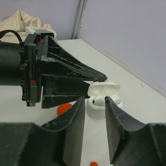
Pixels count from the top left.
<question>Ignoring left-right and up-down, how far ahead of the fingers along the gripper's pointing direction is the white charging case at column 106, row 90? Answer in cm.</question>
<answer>2.1 cm</answer>
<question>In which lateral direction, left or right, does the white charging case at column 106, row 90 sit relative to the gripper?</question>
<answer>right</answer>
